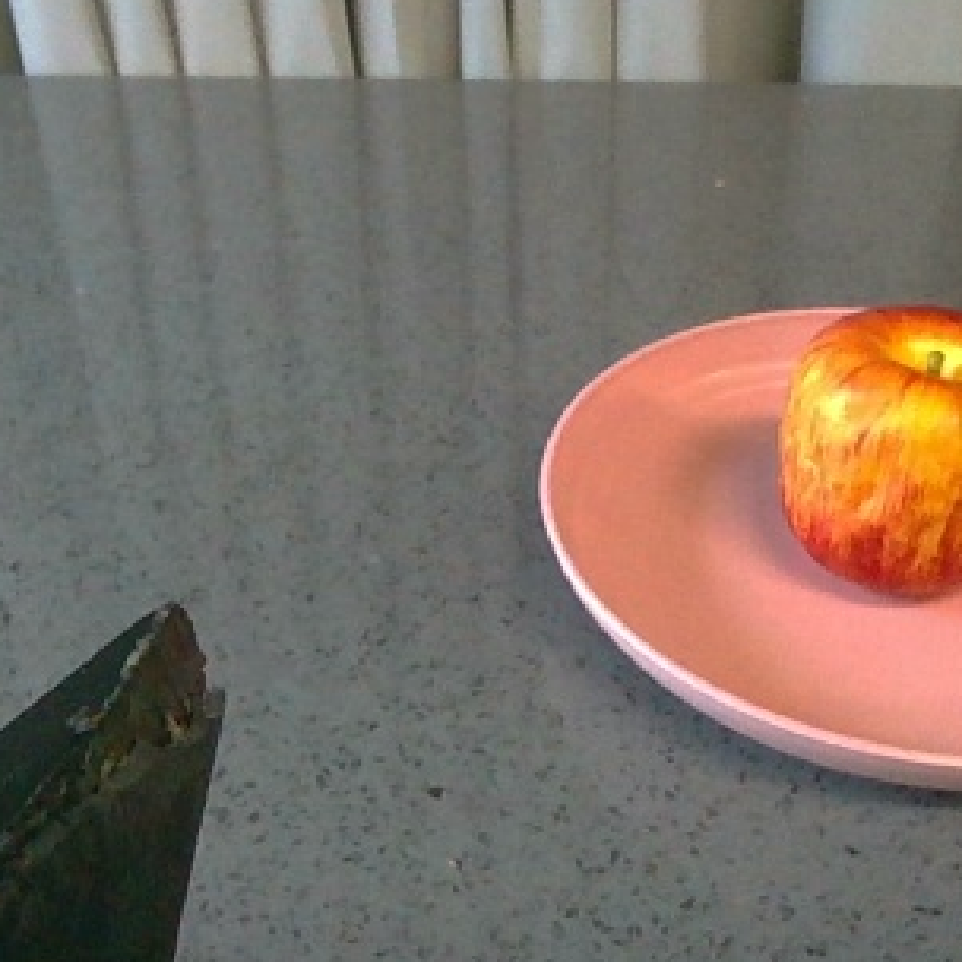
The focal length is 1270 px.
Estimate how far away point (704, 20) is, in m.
0.713
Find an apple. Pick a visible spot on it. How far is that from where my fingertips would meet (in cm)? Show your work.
Where the fingertips would meet: pixel (708, 624), depth ≈ 10.2 cm
Apple: pixel (925, 409), depth ≈ 29.3 cm
Forward = object depth - fingertip depth = 29.3 - 10.2 = 19.1 cm
Right of the fingertips ≈ 6.7 cm
Down from the fingertips ≈ -0.9 cm
Distance = sqrt(forward^2 + right^2 + down^2) = sqrt(19.1^2 + 6.7^2 + (-0.9)^2) = 20.3 cm
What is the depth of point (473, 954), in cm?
24.1
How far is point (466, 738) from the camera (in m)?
0.288
